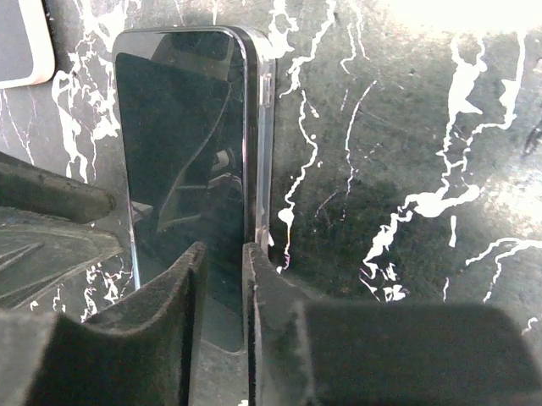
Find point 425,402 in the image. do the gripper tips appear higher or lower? In the image, the gripper tips appear higher than point 425,402.
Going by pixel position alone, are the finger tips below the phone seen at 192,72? Yes.
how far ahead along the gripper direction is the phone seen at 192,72 Estimated 0.052 m.
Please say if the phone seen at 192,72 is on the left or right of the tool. Left, judging by the image.
